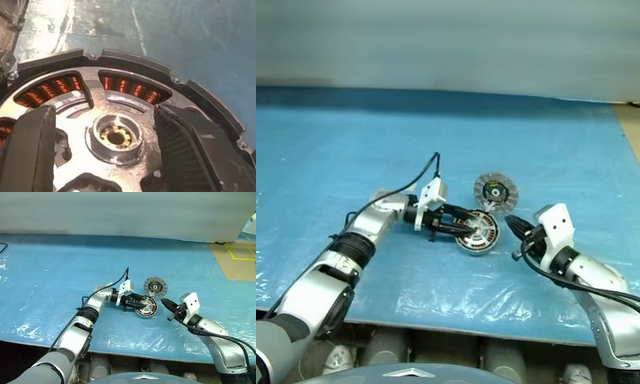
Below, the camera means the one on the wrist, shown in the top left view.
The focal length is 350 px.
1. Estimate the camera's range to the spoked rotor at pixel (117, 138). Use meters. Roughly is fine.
0.10
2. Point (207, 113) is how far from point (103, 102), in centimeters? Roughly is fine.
4
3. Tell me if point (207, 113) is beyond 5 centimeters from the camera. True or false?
true
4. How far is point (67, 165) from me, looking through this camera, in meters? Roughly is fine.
0.09
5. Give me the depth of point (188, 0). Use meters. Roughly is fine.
0.28
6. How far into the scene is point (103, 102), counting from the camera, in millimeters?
111
